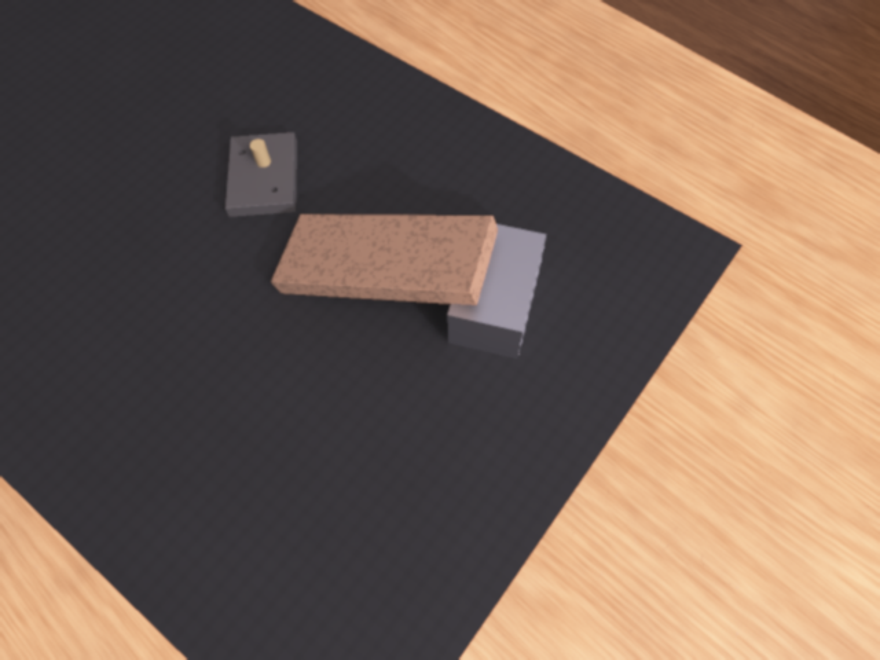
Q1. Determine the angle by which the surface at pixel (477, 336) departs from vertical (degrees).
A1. 0

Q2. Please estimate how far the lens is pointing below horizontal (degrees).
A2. 63

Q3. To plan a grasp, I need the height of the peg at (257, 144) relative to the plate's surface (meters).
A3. 0.02

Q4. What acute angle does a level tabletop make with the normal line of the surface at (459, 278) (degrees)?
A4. 72

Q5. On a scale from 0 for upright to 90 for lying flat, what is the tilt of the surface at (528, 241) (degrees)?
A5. 90

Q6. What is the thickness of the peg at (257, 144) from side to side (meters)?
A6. 0.01

